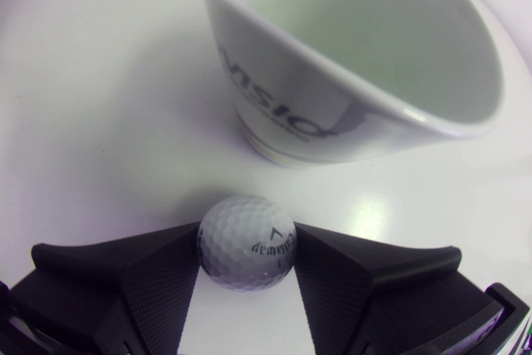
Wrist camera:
Prompt: Tell me the width of the white dimpled golf ball @ [246, 246] in the real world. I need it in millimetres.
Response: 49

Prompt: Which would the camera see as farther away: the pale grey table @ [61, 147] or the white ceramic cup @ [319, 107]?
Response: pale grey table

